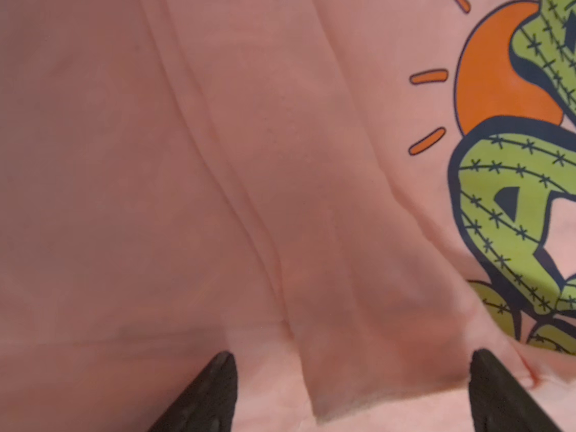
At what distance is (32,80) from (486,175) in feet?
0.45

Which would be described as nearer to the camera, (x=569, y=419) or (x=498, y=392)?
(x=498, y=392)

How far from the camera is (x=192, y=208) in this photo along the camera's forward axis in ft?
0.36

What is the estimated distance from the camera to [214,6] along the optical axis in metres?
0.10

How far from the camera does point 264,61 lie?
9.9 cm

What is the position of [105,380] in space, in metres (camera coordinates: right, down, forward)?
(-0.051, 0.044, 0.119)

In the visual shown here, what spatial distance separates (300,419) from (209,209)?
0.08m

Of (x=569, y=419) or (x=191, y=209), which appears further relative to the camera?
(x=569, y=419)

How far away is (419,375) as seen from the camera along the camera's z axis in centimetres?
10.5

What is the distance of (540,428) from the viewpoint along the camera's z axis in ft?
0.20

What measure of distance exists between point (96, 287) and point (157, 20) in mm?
71

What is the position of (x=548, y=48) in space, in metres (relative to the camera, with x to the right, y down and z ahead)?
(0.097, -0.058, 0.107)

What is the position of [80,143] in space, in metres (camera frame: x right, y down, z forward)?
(-0.053, -0.019, 0.101)

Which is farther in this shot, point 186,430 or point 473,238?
point 473,238

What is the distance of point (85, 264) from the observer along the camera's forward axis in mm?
109

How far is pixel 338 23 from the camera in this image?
0.10 m

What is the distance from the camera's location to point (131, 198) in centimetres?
10.6

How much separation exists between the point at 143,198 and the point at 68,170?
0.060 feet

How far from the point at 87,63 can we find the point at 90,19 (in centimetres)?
1.0

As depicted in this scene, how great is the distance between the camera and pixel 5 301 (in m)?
0.11

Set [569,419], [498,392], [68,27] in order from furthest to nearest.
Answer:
1. [569,419]
2. [68,27]
3. [498,392]

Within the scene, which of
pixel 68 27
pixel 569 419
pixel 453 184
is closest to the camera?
pixel 68 27
